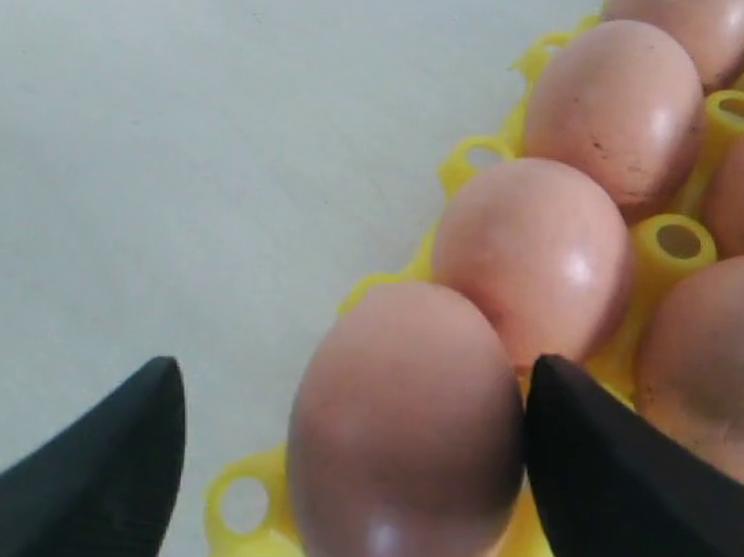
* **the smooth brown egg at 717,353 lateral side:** Right
